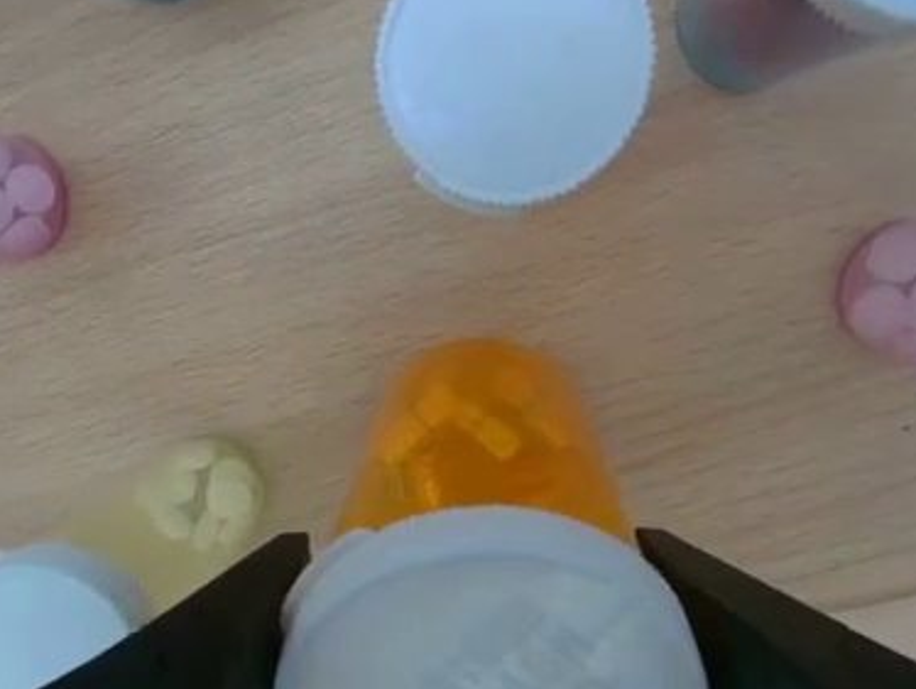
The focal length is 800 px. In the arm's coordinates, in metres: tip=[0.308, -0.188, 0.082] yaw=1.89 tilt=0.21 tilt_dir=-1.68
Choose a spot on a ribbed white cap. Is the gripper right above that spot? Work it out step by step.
Ribbed white cap: pixel (488, 660)
Where the gripper would land: (473, 568)
Gap right in the image ≈ 0.005 m
Gap up in the image ≈ 0.005 m, ignoring height (the point only appears below the landing spot because of the viewpoint)
Image right, in the arm's axes = (cos(yaw), sin(yaw)) = (cos(1.89), sin(1.89)) = (-0.314, 0.949)
Image up, in the arm's axes = (-sin(yaw), cos(yaw)) = (-0.949, -0.314)
Move = gap right × image right + gap up × image up = 0.005 × (-0.314, 0.949) + 0.005 × (-0.949, -0.314) = (-0.006, 0.003) m
Goal = tip + move = (0.308, -0.188) + (-0.006, 0.003) = (0.302, -0.185) m
Distance to move = √((-0.006)² + 0.003²) = 0.007 m
Lined up (within 0.02 m)? 0.007 < 0.02, so yes
